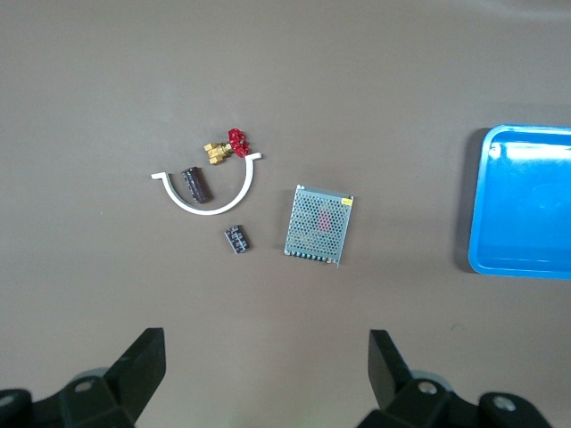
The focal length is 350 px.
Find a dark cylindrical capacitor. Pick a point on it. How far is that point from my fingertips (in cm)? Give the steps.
Where the fingertips would meet: at (266, 348), depth ≈ 16.4 cm
Dark cylindrical capacitor: at (193, 176), depth ≈ 61.0 cm
Forward = object depth − fingertip depth = 61.0 − 16.4 = 44.6 cm
Right of the fingertips ≈ -15.8 cm
Down from the fingertips ≈ -13.6 cm
Total distance = √(forward² + right² + down²) = √(44.6² + (-15.8)² + (-13.6)²) = 49.2 cm
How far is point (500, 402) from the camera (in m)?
0.095
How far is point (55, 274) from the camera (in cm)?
66.6
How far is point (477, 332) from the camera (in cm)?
66.1
